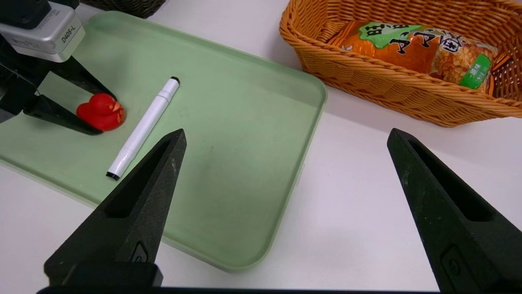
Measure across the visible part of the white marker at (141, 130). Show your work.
Physical size ≈ 15.0 cm
Edges: (111, 178), (176, 77)
Size in pixels = √((176 - 111)² + (178 - 77)²) = 120 px
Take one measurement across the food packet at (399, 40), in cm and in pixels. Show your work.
Physical size ≈ 19.8 cm
Edges: (346, 24), (489, 69)
Size in pixels = √((489 - 346)² + (69 - 24)²) = 150 px
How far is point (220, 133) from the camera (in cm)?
33.2
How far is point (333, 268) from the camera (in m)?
0.267
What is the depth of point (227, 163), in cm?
31.4
